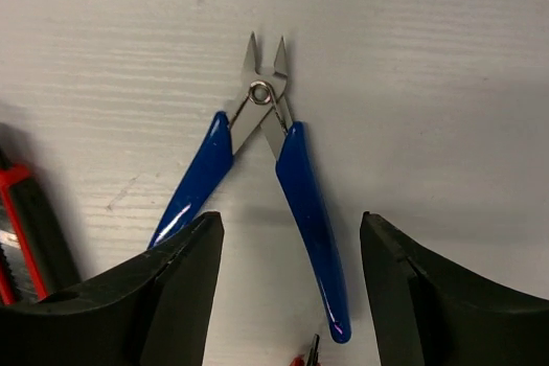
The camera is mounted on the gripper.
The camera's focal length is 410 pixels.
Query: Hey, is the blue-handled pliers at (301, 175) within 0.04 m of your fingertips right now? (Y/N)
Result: Y
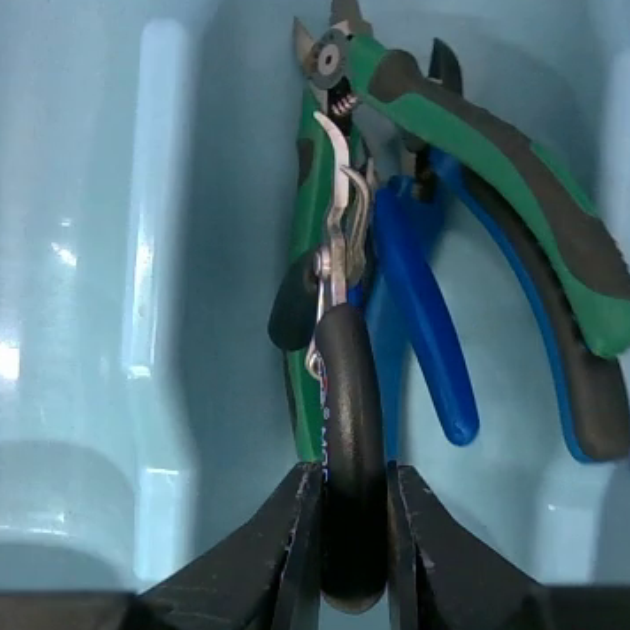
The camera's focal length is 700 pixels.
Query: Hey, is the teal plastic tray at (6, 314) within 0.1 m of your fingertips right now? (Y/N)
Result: N
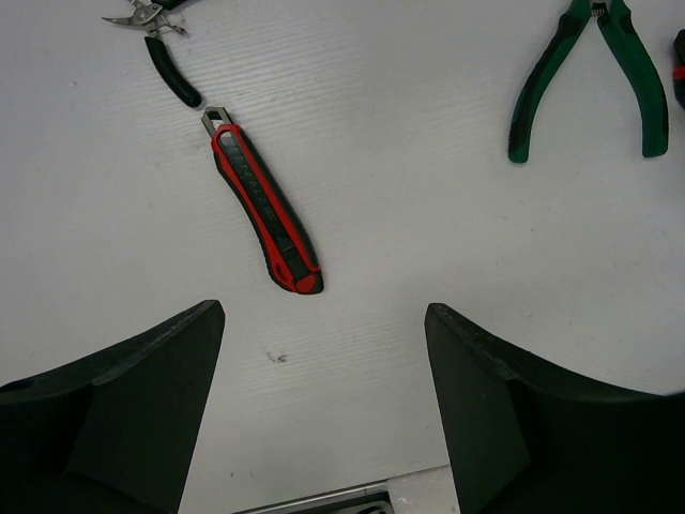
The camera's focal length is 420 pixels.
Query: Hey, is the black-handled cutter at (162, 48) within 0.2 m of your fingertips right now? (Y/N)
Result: N
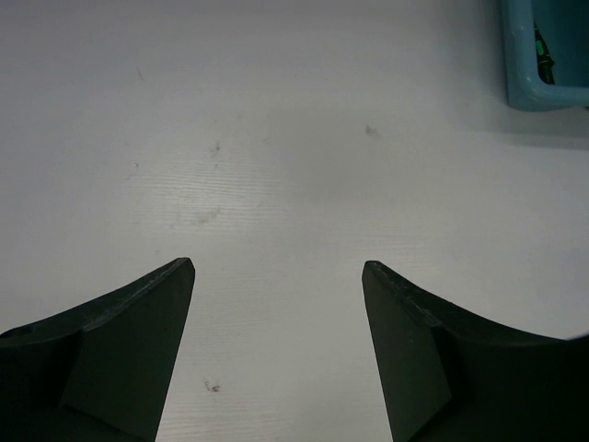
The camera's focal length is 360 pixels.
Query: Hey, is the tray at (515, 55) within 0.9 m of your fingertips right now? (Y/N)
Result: Y
